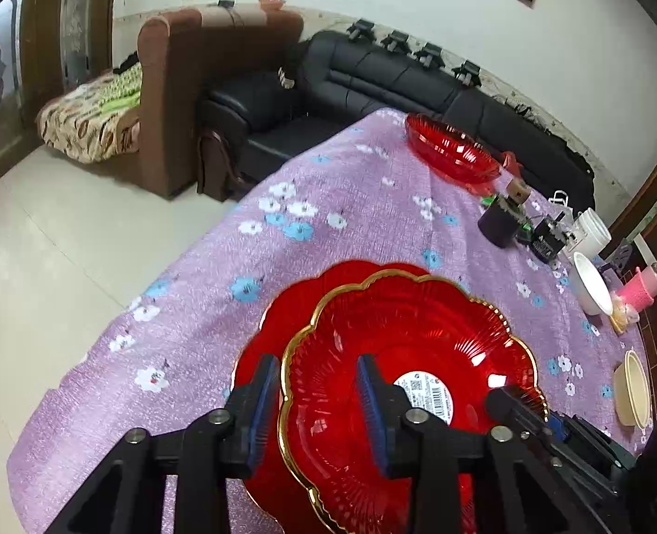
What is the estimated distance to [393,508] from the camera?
0.308 feet

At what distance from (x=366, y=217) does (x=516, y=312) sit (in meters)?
0.208

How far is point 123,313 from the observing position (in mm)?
164

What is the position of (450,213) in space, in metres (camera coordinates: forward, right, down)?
(0.360, 0.166, -0.074)

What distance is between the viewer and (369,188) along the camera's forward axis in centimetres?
32.8

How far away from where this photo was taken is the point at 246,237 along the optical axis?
0.759 ft

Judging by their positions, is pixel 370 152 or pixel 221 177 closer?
pixel 370 152

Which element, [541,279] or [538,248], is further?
[538,248]

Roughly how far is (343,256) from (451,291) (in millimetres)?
104

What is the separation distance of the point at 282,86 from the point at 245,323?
137.9cm

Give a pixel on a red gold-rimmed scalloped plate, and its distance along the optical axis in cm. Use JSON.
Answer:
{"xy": [413, 374], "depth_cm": 15.5}

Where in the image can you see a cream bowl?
(633, 395)

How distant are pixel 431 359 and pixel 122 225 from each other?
1419 mm

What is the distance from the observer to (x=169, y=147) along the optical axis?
1028 millimetres

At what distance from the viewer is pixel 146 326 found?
0.526 feet

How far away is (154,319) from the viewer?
165mm

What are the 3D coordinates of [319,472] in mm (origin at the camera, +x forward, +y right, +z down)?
(98, -3, 87)

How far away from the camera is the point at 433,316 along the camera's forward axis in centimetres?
17.3
